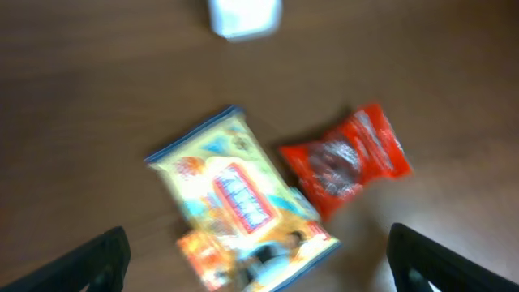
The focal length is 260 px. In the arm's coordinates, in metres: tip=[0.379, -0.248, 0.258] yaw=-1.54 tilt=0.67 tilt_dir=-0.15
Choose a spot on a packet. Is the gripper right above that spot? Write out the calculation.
Packet: at (258, 240)
Spot straight below the gripper: (233, 212)
Offset right in the picture ≈ 0.030 m
Offset up in the picture ≈ -0.031 m
Picture right, in the arm's axes = (cos(yaw), sin(yaw)) = (cos(-1.54), sin(-1.54)) = (0.031, -1.000)
Picture up, in the arm's axes = (-sin(yaw), cos(yaw)) = (1.000, 0.031)
Move = offset right · picture right + offset up · picture up = 0.030 · (0.031, -1.000) + (-0.031) · (1.000, 0.031) = (-0.030, -0.031) m
Target = tip + move = (0.379, -0.248) + (-0.030, -0.031) = (0.349, -0.279) m
Length of the move = √((-0.030)² + (-0.031)²) = 0.043 m
Lined up (within 0.02 m)? 0.043 ≥ 0.02, so no
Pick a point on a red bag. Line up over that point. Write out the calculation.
Red bag: at (336, 163)
Spot straight below the gripper: (233, 212)
Offset right in the picture ≈ 0.137 m
Offset up in the picture ≈ 0.065 m
Picture right, in the arm's axes = (cos(yaw), sin(yaw)) = (cos(-1.54), sin(-1.54)) = (0.031, -1.000)
Picture up, in the arm's axes = (-sin(yaw), cos(yaw)) = (1.000, 0.031)
Move = offset right · picture right + offset up · picture up = 0.137 · (0.031, -1.000) + 0.065 · (1.000, 0.031) = (0.069, -0.135) m
Target = tip + move = (0.379, -0.248) + (0.069, -0.135) = (0.448, -0.383) m
Length of the move = √(0.069² + (-0.135)²) = 0.152 m
Lined up to begin with (within 0.02 m)? 0.152 ≥ 0.02, so no
